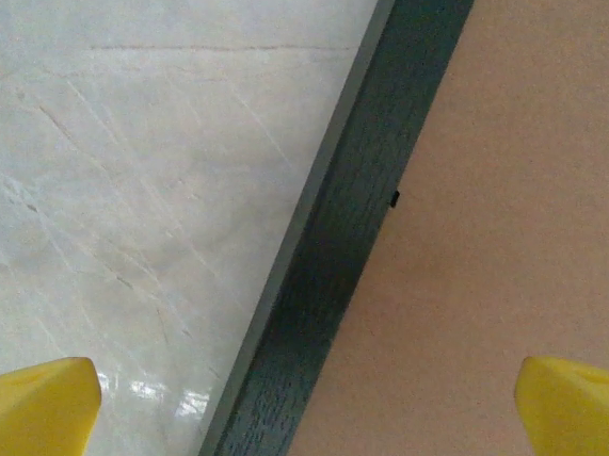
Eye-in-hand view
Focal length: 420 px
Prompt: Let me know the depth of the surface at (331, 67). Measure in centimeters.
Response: Maybe 12 cm.

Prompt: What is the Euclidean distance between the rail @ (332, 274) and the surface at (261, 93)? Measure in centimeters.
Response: That's roughly 6 cm.

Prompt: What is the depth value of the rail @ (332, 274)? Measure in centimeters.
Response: Roughly 12 cm from the viewpoint.

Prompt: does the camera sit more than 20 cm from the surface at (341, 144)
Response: no

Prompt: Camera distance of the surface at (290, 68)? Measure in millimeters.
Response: It's 120 mm away.

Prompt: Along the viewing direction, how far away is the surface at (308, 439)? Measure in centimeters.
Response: The depth is 14 cm.

